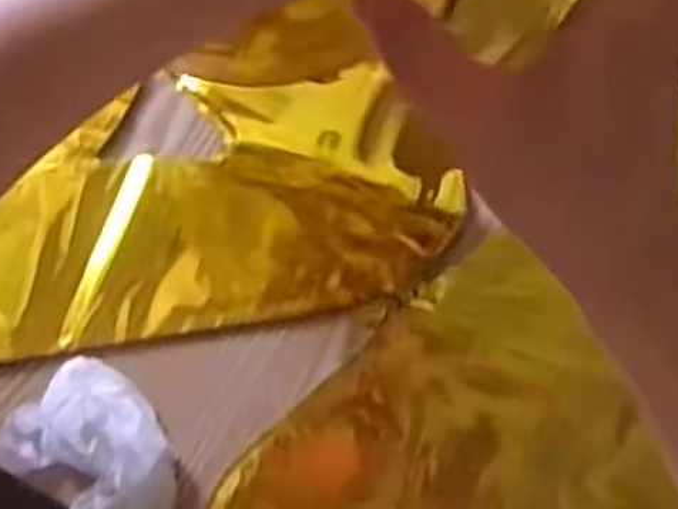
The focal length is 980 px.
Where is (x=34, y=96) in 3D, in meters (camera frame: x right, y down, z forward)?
(-0.080, -0.041, 0.255)

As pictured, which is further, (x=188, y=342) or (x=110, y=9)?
(x=188, y=342)

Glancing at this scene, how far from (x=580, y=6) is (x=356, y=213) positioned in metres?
0.284

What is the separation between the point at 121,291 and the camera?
1.666 ft

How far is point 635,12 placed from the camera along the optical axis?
0.813 ft

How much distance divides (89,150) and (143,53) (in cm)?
28.9

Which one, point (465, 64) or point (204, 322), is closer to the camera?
point (465, 64)

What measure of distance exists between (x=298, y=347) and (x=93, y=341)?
102 millimetres

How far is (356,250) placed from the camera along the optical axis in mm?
518

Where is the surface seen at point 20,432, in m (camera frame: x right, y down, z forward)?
(-0.150, 0.083, 0.469)

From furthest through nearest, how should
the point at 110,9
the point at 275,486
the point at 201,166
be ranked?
the point at 201,166 → the point at 275,486 → the point at 110,9

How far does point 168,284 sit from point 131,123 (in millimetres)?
104

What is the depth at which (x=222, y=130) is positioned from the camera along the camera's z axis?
55.0cm

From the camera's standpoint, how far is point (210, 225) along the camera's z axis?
52.2 centimetres

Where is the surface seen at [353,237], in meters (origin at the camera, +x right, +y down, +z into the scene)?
(0.008, -0.010, 0.520)

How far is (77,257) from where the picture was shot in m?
0.521

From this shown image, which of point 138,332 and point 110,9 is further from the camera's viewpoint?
point 138,332

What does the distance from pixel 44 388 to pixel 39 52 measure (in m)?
0.266

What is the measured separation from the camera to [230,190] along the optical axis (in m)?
0.534

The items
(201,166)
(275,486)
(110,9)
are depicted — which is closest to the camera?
(110,9)

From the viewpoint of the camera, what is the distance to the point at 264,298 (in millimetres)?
507

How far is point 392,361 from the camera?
1.604 feet

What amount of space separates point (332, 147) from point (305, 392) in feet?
0.528
